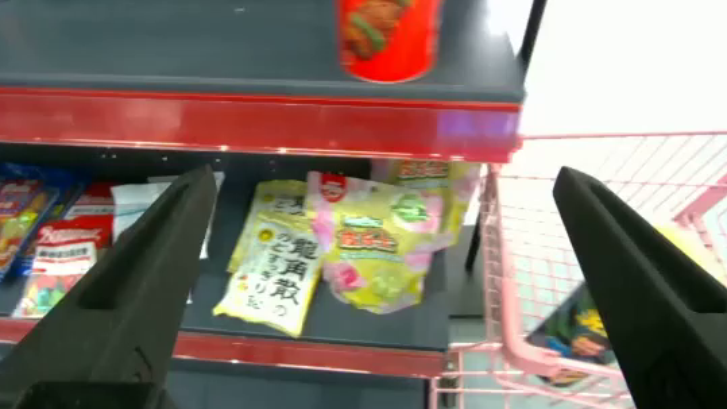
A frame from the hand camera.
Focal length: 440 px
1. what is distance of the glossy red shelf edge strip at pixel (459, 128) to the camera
29.2 centimeters
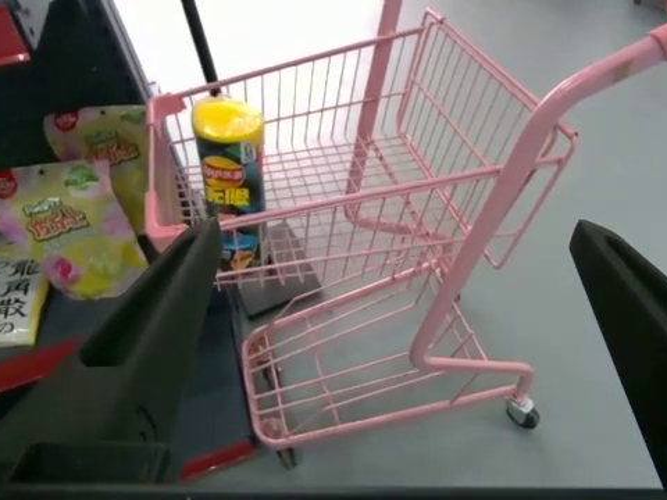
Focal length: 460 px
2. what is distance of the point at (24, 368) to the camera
65.5 centimeters
